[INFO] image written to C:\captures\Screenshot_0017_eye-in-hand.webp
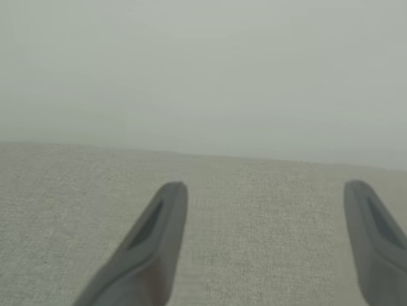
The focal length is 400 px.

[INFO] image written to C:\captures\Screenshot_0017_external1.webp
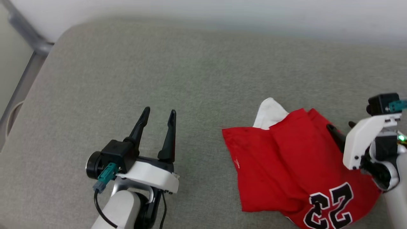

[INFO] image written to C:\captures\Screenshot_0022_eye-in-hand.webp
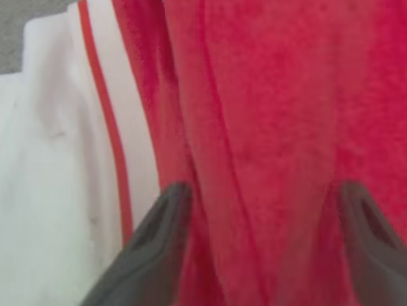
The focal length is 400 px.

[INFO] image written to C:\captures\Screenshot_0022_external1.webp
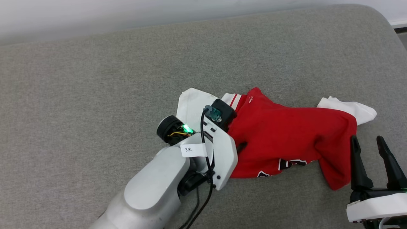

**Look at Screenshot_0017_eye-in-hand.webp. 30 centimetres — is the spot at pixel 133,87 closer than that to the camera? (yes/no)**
No.

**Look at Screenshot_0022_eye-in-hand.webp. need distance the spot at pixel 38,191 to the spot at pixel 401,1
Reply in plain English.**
Best guess: 14.3 centimetres.

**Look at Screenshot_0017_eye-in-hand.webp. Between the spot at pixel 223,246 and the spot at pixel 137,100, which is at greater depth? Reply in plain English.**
I think the spot at pixel 137,100.

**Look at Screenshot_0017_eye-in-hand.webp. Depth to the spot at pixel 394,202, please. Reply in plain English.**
Maybe 35.5 centimetres.

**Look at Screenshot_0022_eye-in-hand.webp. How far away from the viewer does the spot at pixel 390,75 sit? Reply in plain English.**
The depth is 13.1 centimetres.

